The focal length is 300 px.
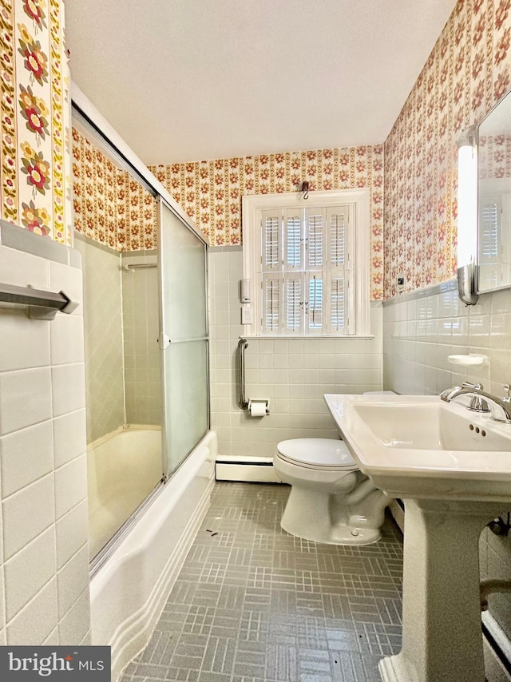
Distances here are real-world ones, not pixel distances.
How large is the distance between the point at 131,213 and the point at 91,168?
1.25 ft

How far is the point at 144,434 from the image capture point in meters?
2.17

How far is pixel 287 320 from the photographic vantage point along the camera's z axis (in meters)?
2.29

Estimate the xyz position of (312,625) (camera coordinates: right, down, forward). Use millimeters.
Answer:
(218, 1086, 1145)

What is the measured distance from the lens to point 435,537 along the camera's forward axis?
77cm

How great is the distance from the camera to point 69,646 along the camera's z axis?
0.77 m

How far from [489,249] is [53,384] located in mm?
1384

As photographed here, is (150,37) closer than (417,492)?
No

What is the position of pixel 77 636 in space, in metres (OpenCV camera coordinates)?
(-0.47, 0.79, 0.80)

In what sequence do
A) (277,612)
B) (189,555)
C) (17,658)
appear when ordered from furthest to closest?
(189,555) > (277,612) > (17,658)

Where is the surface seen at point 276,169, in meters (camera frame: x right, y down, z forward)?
(0.16, -1.28, 2.25)

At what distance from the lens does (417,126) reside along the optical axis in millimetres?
1613

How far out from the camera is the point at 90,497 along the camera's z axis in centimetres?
167

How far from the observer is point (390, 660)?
3.19ft

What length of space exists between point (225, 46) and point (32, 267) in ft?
4.72

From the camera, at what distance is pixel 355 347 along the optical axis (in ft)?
7.27

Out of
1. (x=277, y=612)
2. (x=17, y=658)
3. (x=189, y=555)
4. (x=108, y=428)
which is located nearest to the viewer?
(x=17, y=658)

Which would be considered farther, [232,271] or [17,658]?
[232,271]

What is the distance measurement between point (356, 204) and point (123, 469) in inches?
98.2

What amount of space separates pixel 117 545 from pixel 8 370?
0.80m

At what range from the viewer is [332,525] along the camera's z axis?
163 centimetres

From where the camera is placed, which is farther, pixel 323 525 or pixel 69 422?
pixel 323 525

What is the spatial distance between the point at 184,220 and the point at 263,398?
136 centimetres
